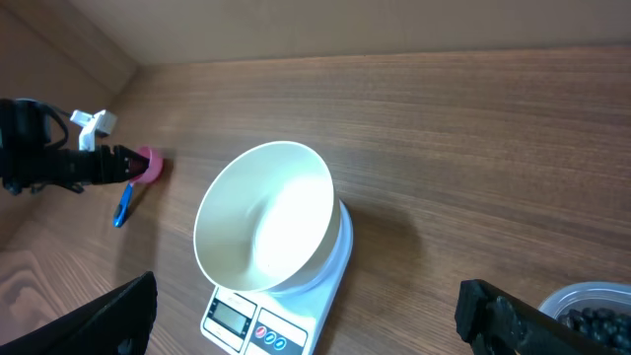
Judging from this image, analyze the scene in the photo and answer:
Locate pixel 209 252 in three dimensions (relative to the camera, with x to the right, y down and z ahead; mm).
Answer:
(-113, 84, 352)

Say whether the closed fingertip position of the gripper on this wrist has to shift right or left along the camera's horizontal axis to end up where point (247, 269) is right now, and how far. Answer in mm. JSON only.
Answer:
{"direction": "left", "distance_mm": 74}

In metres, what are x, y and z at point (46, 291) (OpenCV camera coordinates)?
(-0.506, 0.218, 0.604)

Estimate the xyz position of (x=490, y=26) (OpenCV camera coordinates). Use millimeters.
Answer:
(224, -189, 398)

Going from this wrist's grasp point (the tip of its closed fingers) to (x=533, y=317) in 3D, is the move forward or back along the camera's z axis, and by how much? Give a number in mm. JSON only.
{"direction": "back", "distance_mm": 25}

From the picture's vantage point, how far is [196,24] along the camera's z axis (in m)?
0.651

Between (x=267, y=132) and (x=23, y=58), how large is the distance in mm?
650

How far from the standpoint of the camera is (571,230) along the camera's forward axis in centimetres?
29.0

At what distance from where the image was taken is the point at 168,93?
2.551ft

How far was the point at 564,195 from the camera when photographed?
30.6cm

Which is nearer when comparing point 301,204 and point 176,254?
point 301,204

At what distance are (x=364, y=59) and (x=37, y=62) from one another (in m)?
0.774

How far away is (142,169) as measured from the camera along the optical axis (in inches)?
23.21

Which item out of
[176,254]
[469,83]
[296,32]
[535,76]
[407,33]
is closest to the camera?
[535,76]

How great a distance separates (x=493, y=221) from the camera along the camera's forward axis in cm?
32.3

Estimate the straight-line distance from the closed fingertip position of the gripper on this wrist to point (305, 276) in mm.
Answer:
219

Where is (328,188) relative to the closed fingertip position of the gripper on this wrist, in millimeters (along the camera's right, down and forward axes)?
(17, -23, 224)

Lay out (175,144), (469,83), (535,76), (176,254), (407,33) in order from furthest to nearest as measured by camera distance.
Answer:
(175,144)
(176,254)
(407,33)
(469,83)
(535,76)

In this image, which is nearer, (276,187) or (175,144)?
(276,187)

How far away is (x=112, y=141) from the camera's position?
0.786 meters

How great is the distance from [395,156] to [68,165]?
0.500m

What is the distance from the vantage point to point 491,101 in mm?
388

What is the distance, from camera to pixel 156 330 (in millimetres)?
444

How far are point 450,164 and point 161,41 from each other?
0.735 m

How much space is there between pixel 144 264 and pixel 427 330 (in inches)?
17.37

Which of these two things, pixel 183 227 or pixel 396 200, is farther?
pixel 183 227

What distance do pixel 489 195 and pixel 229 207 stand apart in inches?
11.58
